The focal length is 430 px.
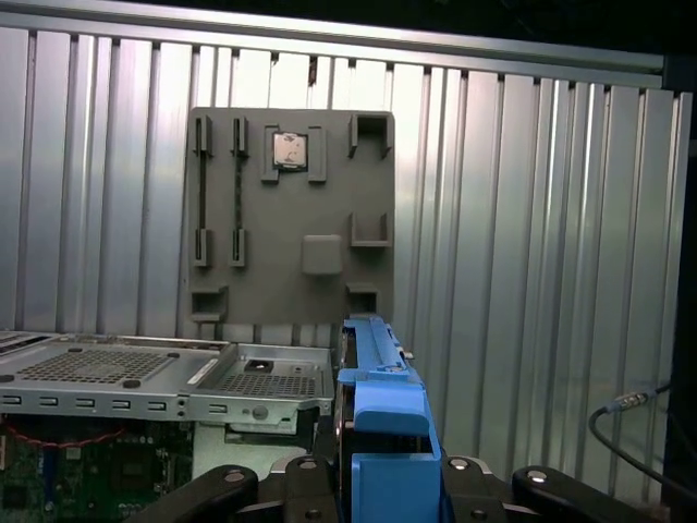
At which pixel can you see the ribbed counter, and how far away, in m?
(524,217), 0.458 m

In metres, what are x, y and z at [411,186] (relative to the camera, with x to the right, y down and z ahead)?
(0.065, -0.084, 0.450)

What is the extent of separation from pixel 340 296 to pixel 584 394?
28.8 cm

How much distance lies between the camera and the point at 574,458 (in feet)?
1.529

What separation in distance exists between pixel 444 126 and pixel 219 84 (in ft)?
0.776

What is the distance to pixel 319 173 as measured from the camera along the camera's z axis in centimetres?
42.7

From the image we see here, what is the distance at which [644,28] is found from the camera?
129.9 cm

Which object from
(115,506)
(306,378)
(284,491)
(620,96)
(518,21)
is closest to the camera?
(284,491)

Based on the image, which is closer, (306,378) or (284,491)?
(284,491)

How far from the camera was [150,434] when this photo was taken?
417mm

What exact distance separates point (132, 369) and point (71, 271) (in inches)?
7.01

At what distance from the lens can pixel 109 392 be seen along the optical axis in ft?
0.873

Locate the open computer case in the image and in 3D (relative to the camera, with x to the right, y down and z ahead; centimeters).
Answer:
[120,372], at (-16.5, 7.6, 30.9)

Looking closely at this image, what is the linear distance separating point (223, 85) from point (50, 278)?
0.855 ft

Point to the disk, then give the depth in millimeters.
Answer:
(378, 409), 110 millimeters

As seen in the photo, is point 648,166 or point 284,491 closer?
point 284,491

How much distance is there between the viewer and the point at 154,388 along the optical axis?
27.9 centimetres

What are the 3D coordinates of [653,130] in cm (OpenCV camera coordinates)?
(33.3, -15.0, 46.5)

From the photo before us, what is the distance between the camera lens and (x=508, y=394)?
460 millimetres

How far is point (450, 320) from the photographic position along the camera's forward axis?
0.456 meters
